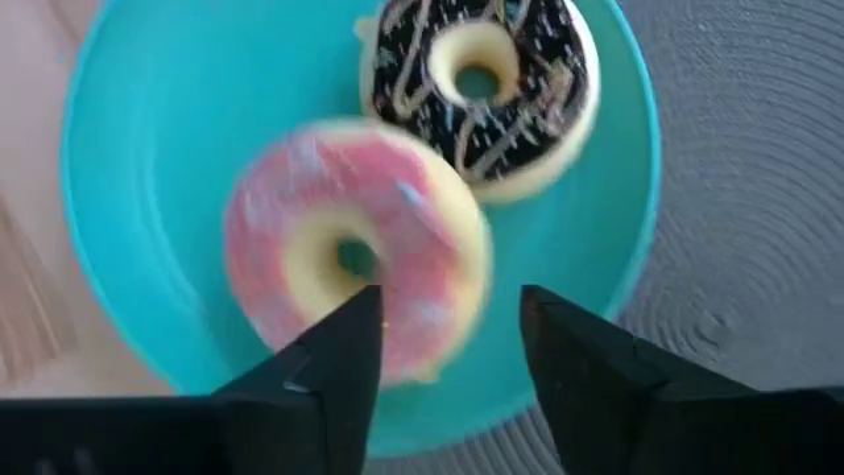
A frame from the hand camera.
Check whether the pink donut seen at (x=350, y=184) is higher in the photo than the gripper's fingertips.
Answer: yes
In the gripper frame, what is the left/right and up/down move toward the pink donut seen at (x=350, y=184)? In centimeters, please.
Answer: left: 3.1 cm, up: 2.7 cm
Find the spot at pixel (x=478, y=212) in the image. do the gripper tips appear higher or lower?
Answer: lower
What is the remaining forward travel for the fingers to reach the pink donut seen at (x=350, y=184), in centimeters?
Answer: about 2.4 cm
